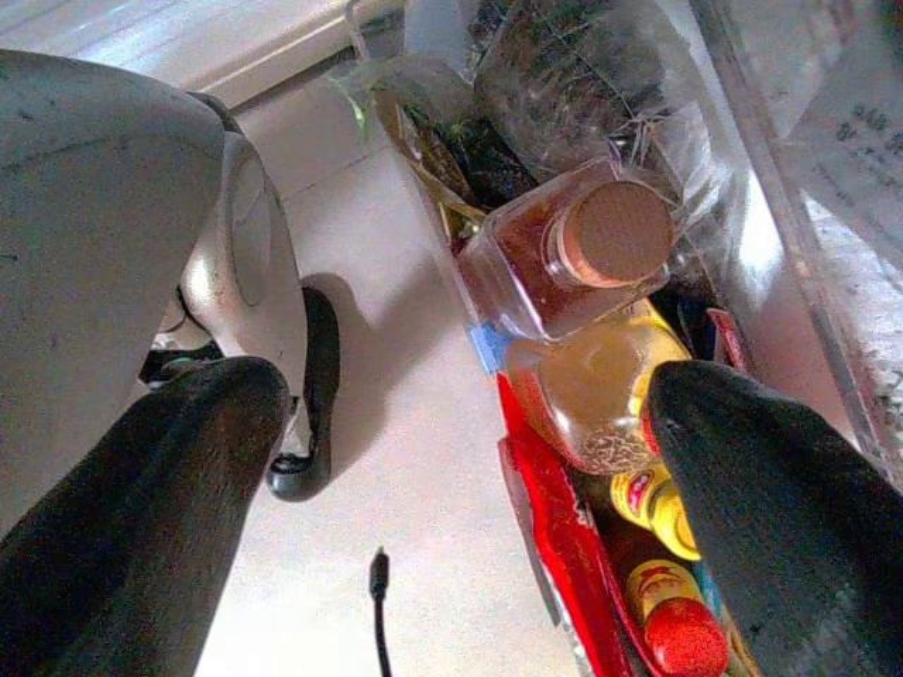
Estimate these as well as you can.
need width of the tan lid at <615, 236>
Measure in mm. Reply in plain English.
roughly 37 mm
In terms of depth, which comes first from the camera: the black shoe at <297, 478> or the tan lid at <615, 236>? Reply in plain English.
Pretty sure it's the tan lid.
